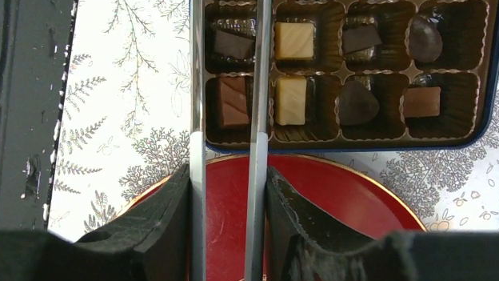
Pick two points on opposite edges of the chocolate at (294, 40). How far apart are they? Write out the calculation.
Actual size ≈ 2.5 cm
Edges: (294, 59), (295, 22)
Apparent size = √((295 − 294)² + (59 − 22)²) = 37 px
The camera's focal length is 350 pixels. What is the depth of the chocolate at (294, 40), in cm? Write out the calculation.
Depth = focal length × actual size ÷ apparent size = 350 × 2.5 ÷ 37 = 23.6 cm
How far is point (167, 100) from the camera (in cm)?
26.5
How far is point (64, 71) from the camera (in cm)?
25.8
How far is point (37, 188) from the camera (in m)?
0.279
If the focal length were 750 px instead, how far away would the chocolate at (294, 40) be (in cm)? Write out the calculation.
Depth = focal length × actual size ÷ apparent size = 750 × 2.5 ÷ 37 = 50.7 cm
